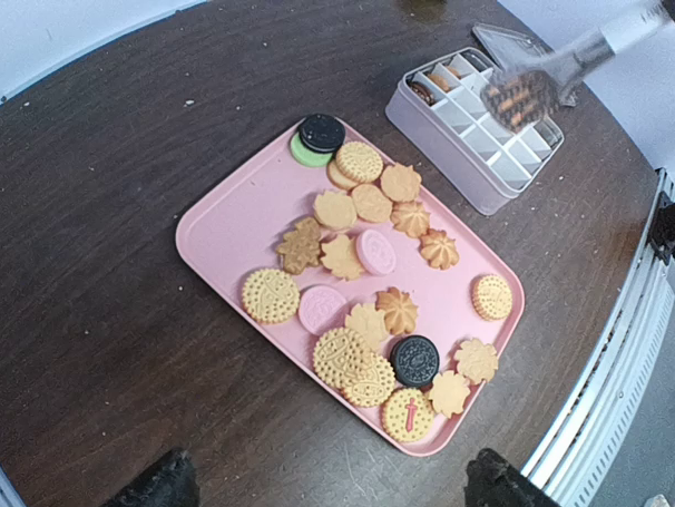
Q: To grab the pink tray at 231,233, should the gripper move toward the left or right side of the image?
A: left
Q: If this photo were flipped left-to-right, on which side would the white divided box at 490,162 appear, left or right?
A: left
Q: Could the gripper sweep through the whole right half of the photo and hit the part of the pink tray at 231,233?
A: no
Q: Which image half, left or right, should the arm drop a lid in so it shares a side with the white divided box at 490,162?
A: right
